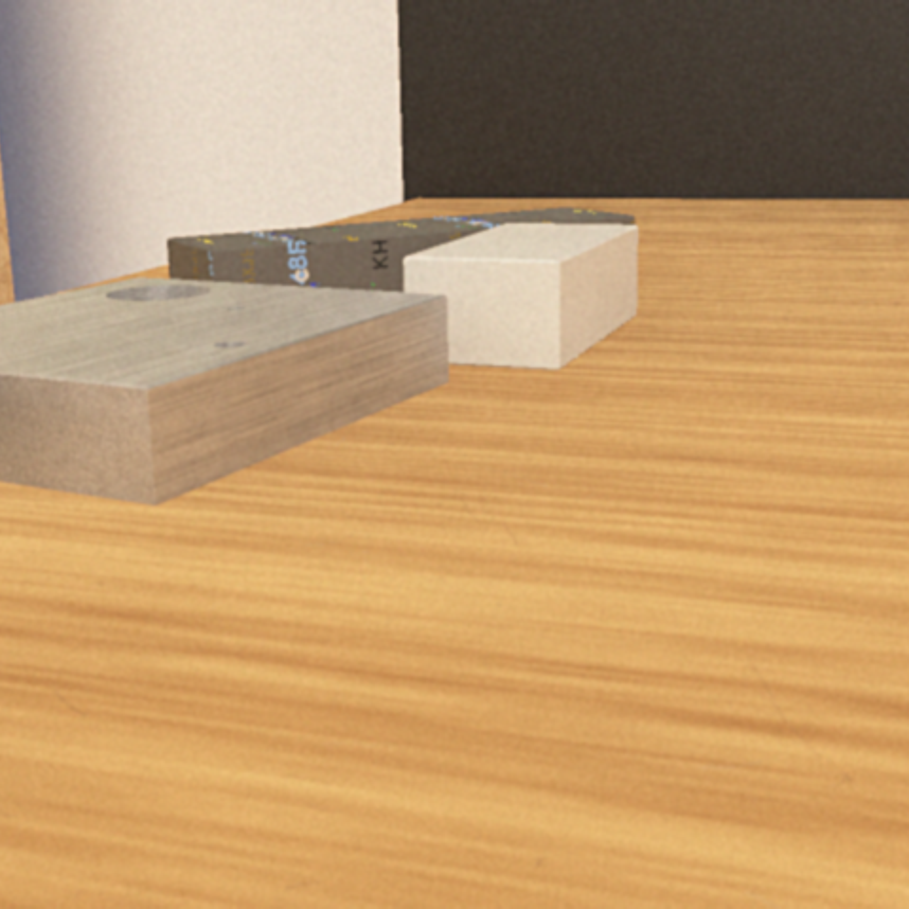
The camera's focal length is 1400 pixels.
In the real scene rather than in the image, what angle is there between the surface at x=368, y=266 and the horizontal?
90 degrees

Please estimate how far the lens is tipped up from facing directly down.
75 degrees

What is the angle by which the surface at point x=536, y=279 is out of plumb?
0 degrees

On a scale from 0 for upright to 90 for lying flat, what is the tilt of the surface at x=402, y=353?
0 degrees

